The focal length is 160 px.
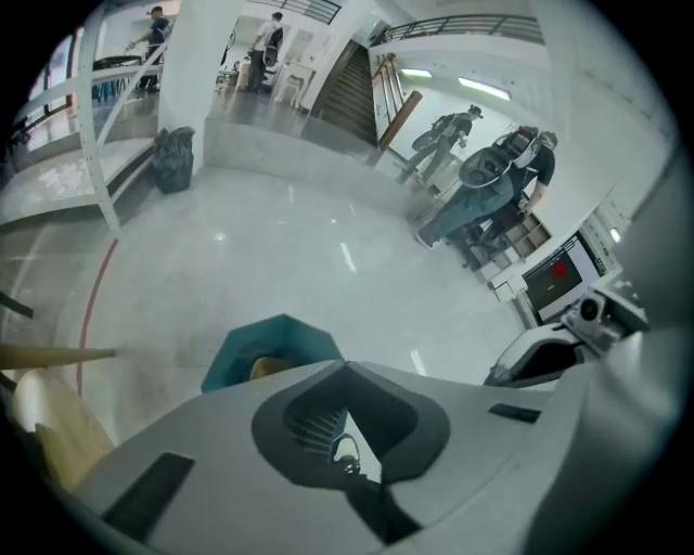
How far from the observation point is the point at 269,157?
2.816 feet

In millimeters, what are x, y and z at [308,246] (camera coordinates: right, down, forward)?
(-183, -140, 769)

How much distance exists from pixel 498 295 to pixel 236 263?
3.566 meters

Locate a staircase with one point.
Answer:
(349, 95)

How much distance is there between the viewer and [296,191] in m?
0.992

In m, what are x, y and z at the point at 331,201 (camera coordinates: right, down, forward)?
(-0.110, -0.545, 1.126)

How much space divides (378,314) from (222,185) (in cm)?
108.1

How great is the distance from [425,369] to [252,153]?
1576 millimetres

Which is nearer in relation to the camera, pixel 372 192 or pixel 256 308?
pixel 256 308

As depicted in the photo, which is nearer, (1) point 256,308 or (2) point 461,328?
(1) point 256,308

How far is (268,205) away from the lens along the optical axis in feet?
2.599

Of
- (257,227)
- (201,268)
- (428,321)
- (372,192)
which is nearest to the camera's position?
(201,268)

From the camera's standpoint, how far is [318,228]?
2.897 ft

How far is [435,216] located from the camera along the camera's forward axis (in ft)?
4.351

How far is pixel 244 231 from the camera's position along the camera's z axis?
634mm

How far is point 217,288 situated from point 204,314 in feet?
0.323

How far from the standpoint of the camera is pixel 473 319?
50.04 inches

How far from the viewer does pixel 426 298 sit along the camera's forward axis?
40.79 inches
